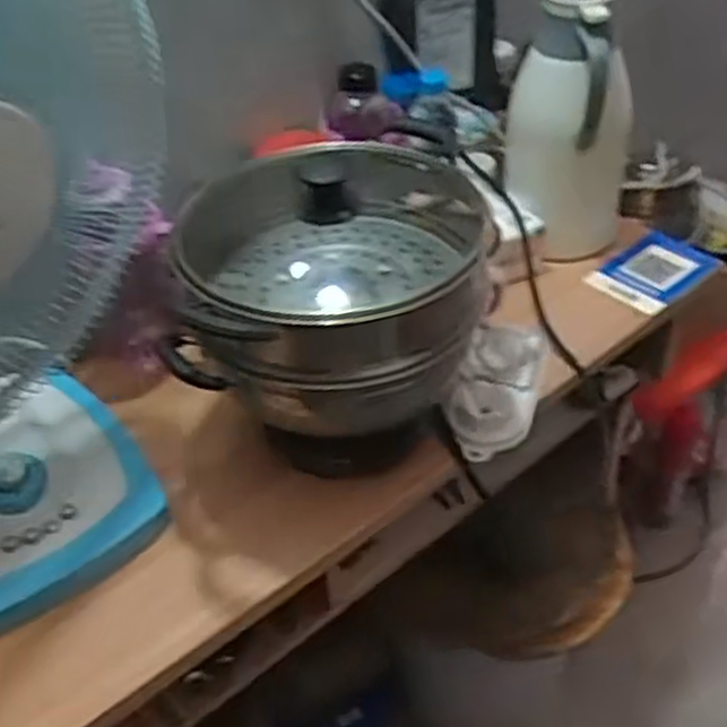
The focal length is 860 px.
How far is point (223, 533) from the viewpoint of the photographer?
0.772 m

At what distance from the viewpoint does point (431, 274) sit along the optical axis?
79.0cm

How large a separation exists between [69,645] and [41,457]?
0.172 m

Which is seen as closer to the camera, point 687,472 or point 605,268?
point 605,268

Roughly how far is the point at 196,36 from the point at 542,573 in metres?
0.781

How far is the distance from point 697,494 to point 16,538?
126.3cm

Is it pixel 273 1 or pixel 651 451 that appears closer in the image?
pixel 273 1

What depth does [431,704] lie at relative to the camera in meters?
1.307

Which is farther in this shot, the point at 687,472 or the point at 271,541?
the point at 687,472

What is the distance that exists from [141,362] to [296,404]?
0.980 feet

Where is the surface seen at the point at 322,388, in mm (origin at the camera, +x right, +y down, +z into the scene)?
(-33, 20, 691)

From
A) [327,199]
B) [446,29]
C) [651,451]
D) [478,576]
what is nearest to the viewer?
[327,199]

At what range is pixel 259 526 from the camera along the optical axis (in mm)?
785

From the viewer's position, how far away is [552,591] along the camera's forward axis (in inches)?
43.22

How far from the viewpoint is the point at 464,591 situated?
3.693 feet

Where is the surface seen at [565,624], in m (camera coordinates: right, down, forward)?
(0.251, 0.324, 1.082)

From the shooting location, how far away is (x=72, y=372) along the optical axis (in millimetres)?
927

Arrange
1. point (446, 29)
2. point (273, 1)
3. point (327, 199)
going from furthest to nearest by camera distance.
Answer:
point (446, 29) → point (273, 1) → point (327, 199)

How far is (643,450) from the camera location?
1.509 meters

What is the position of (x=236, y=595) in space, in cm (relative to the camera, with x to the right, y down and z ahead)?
(-10.9, 19.9, 74.3)

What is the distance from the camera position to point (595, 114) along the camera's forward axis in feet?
2.959

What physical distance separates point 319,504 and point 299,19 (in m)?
0.514

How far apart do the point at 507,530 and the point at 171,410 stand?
50.4cm
